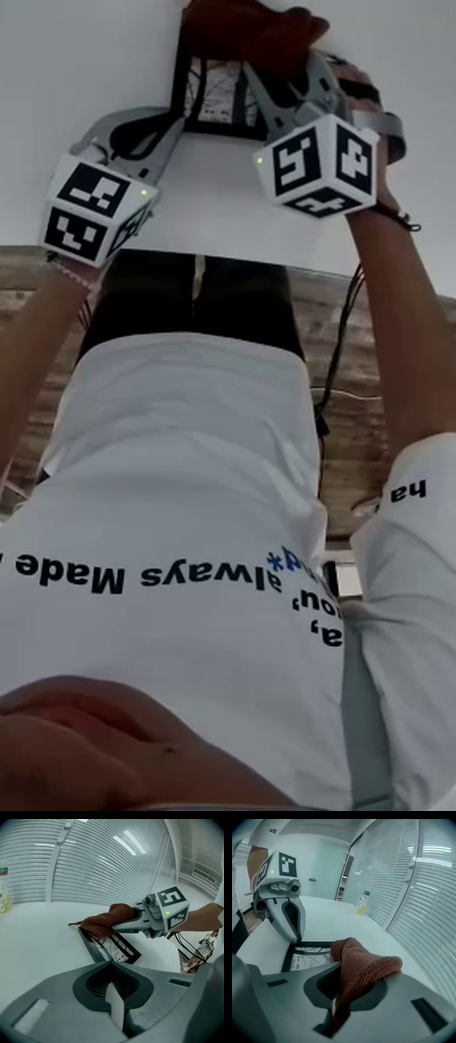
Q1. Could you estimate how far the bottle at column 361, row 903 is from the camera? (in inches) Answer in a sentence.
A1. The bottle at column 361, row 903 appears at a camera distance of 17.7 inches.

Q2. Please compute the straight-line distance between the spot at column 309, row 949 and the bottle at column 361, row 903. (in inches) Answer in a sentence.
A2. The distance of the spot at column 309, row 949 from the bottle at column 361, row 903 is about 17.4 inches.

Q3. In this photo, does the spot at column 309, row 949 lie less than 2.4 inches from the point the shot was taken from? Yes or no?
A3. No.

Q4. How much distance separates the camera from the spot at column 289, row 959? (in inches) Answer in a sentence.
A4. From the viewpoint of this photo, the spot at column 289, row 959 is 4.5 inches away.

Q5. From this vantage point, how far off is the spot at column 359, row 913? (in inches) Answer in a sentence.
A5. Along the camera's viewing axis, the spot at column 359, row 913 is 19.1 inches out.

Q6. Give me the depth of the spot at column 340, row 870. (in inches) Answer in a sentence.
A6. The distance between the camera and the spot at column 340, row 870 comes out to 57.8 inches.

